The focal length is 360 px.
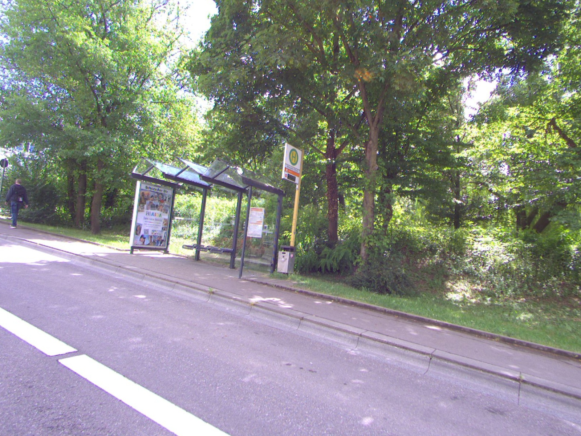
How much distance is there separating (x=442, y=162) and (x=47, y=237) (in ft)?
44.7

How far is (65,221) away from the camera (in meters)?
20.0

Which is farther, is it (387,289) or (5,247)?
(5,247)

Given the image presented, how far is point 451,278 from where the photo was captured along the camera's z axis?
1115cm

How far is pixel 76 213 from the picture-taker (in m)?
19.9

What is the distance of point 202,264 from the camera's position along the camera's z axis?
36.0 feet

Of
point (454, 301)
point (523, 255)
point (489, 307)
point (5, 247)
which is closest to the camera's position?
point (489, 307)

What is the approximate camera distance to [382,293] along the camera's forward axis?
31.1ft

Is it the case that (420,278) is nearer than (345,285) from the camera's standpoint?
No

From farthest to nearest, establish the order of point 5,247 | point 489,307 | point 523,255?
1. point 523,255
2. point 5,247
3. point 489,307

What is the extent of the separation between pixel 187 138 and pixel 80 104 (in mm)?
7934

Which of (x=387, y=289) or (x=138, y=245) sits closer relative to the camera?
(x=387, y=289)

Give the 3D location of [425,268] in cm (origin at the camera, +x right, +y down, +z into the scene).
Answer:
(456, 165, 1184)

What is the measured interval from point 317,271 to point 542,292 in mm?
6632

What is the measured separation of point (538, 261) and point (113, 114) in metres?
16.8

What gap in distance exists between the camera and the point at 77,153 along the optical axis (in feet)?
45.3

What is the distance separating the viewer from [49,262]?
873 cm

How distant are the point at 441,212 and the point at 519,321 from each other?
13.0 metres

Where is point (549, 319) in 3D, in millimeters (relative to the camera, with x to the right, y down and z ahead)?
(6194, 2324, 8182)

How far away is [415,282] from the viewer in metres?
11.1

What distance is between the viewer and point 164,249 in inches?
487

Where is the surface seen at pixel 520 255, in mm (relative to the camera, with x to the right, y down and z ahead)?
(8025, 1261, 12055)

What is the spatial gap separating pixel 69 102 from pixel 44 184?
5549 mm
